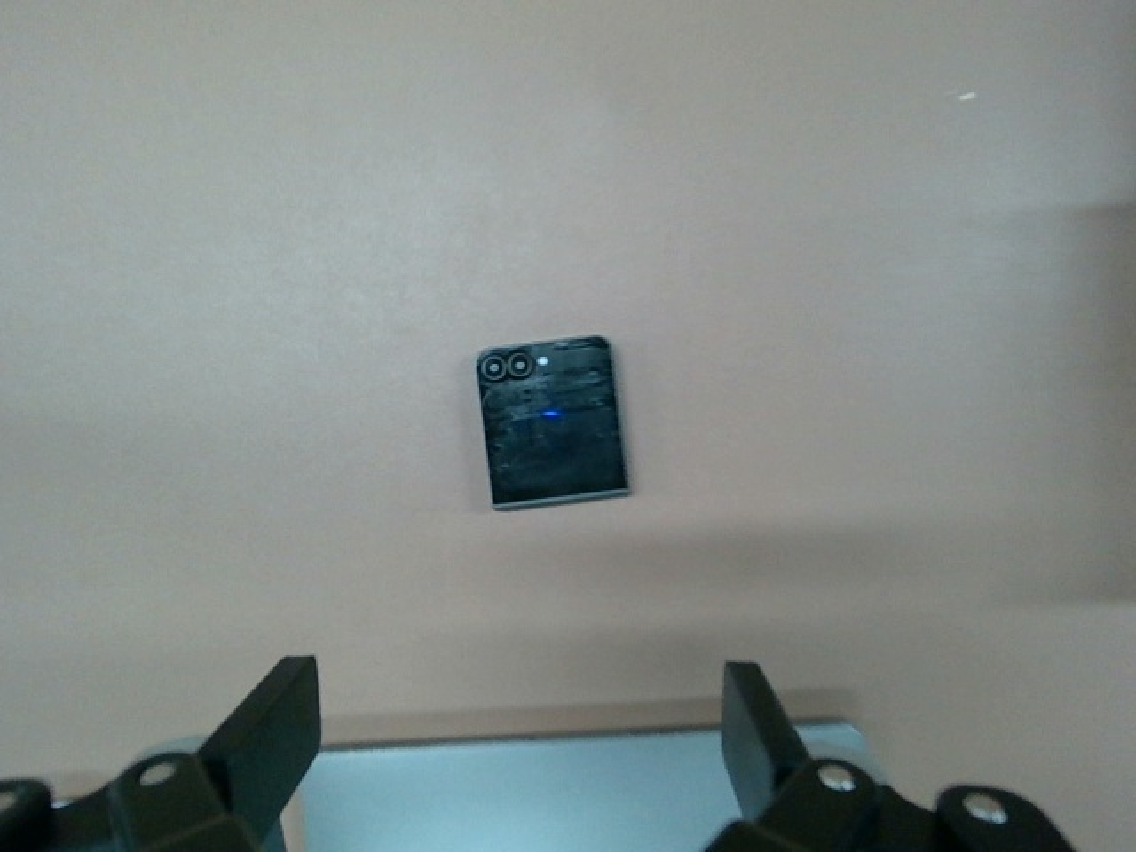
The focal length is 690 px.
The small black flip phone near <552, 423> is approximately 7 centimetres in width.
From the lens, the small black flip phone near <552, 423> is about 36 centimetres away.
